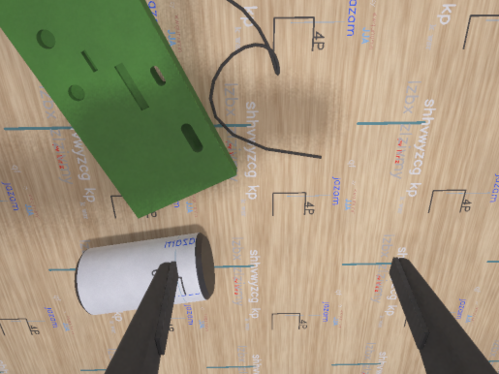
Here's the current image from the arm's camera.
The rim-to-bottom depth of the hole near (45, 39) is 8 mm.
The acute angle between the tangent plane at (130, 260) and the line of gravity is 27°.
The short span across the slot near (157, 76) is 8 mm.
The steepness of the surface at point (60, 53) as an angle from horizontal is 0°.
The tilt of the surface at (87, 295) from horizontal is 15°.
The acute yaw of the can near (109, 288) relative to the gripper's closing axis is 9°.
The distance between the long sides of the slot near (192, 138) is 10 mm.
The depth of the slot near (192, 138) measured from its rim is 16 mm.
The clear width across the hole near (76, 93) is 14 mm.
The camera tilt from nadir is 27°.
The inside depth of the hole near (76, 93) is 6 mm.
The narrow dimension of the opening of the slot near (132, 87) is 8 mm.
